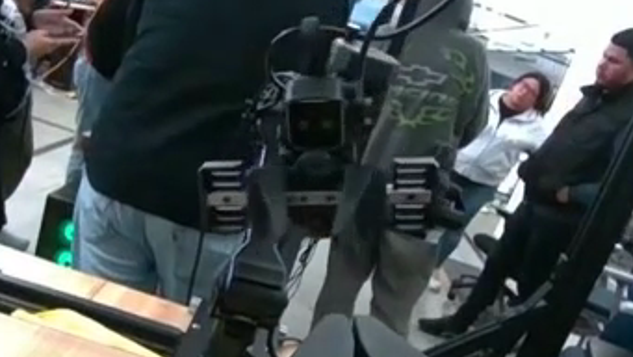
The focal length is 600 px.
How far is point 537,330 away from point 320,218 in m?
0.380

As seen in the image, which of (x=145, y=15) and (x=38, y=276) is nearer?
(x=38, y=276)

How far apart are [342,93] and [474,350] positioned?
412mm

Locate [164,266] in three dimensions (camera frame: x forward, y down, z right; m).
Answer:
(1.226, 0.183, -0.315)

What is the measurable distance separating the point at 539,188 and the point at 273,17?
2.023 meters

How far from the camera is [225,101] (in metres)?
1.174

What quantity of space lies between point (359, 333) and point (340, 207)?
38.1cm

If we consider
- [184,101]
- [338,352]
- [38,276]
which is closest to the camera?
[338,352]

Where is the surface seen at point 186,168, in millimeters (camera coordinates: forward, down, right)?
(1175, -18, -253)

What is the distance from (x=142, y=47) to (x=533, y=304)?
0.871 m

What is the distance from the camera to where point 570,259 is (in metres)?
0.703

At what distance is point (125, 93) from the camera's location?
1.196 meters

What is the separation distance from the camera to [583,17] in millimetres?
3801

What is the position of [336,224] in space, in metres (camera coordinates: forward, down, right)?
(0.478, 0.037, 0.016)

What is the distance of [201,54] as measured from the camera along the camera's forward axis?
1.167 meters

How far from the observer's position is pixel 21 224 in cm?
265.0

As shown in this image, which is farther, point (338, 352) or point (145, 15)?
point (145, 15)

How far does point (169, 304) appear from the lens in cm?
87.1

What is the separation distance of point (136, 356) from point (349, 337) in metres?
0.437

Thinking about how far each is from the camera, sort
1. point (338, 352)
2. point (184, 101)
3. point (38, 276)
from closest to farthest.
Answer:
1. point (338, 352)
2. point (38, 276)
3. point (184, 101)

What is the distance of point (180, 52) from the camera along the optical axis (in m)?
1.169

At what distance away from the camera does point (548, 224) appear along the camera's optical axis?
280.2 cm
